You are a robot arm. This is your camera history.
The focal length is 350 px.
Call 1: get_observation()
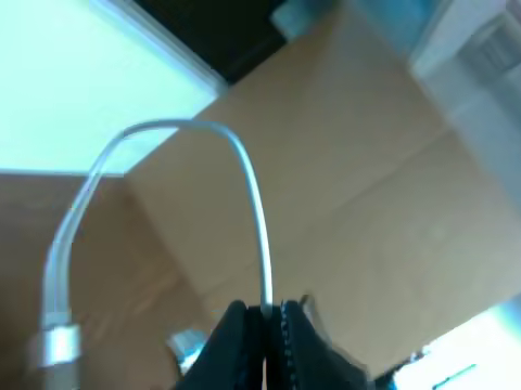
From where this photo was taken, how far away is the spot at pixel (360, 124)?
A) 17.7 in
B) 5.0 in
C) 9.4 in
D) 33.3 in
D
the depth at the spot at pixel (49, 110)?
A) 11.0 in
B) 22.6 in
B
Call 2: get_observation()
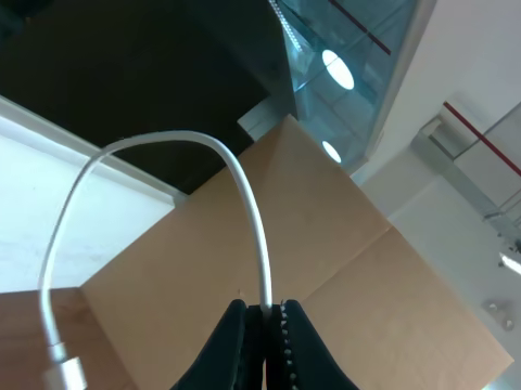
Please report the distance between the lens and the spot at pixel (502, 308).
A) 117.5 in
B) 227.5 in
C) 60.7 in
A
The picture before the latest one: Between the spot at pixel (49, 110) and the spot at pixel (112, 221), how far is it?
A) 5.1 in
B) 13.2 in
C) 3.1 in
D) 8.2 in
B
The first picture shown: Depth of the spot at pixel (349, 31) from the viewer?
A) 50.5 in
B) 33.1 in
B
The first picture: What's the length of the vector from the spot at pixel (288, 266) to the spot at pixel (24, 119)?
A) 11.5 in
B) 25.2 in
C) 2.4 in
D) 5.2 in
B
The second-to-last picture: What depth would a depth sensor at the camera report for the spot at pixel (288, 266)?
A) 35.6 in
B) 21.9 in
A
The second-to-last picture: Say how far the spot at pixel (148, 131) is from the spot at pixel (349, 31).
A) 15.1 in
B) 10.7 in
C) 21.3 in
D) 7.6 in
C
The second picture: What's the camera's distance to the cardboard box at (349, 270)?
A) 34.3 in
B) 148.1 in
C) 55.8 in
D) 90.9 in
A
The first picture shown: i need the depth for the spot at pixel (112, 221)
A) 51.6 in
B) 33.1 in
B
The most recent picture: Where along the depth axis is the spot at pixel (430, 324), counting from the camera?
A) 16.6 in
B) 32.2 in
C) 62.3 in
B
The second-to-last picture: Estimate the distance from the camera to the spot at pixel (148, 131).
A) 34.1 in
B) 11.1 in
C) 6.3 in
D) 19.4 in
A
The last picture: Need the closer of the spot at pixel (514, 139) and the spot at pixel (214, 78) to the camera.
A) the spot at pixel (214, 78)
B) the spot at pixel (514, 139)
A
